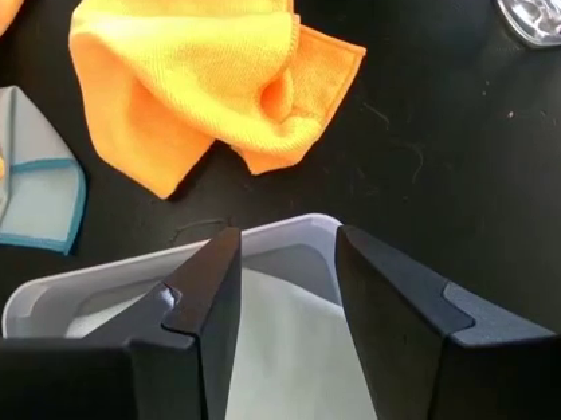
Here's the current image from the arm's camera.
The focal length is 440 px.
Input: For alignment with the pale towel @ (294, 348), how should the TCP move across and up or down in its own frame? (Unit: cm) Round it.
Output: right 1 / down 11
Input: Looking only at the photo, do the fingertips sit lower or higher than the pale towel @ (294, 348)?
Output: higher
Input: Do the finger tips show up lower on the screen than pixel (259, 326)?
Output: no
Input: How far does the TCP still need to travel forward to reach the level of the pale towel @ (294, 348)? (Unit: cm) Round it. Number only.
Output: 9
